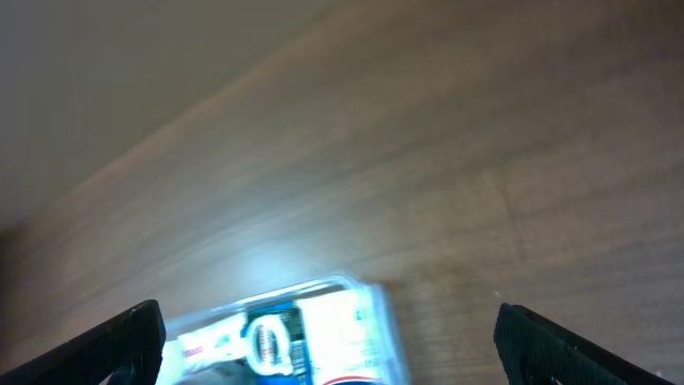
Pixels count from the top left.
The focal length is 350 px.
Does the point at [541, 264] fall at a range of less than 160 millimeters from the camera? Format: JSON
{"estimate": false}
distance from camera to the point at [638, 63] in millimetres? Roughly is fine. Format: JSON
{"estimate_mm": 299}
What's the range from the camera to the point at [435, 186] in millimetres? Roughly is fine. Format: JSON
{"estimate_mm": 363}
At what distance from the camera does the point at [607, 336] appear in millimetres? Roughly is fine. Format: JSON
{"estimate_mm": 275}
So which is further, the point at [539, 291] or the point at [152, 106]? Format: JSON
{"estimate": "point at [152, 106]"}
